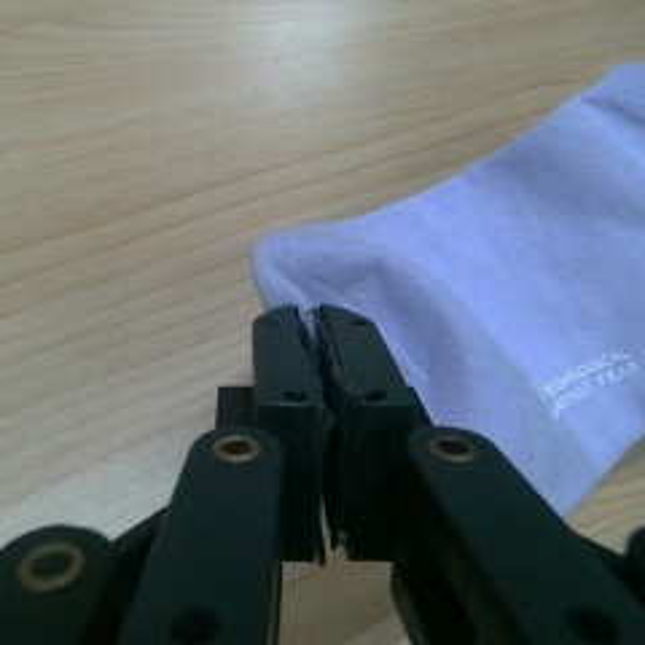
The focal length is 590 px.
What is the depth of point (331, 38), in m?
0.249
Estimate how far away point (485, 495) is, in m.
0.063
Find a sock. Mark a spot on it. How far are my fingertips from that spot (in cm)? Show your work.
Where the fingertips would meet: at (297, 361), depth ≈ 11.4 cm
Sock: at (581, 286), depth ≈ 15.3 cm
Forward = object depth − fingertip depth = 15.3 − 11.4 = 3.9 cm
Right of the fingertips ≈ 7.9 cm
Down from the fingertips ≈ -1.7 cm
Straight-line distance = √(forward² + right² + down²) = √(3.9² + 7.9² + (-1.7)²) = 9.0 cm
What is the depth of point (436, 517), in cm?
6.4
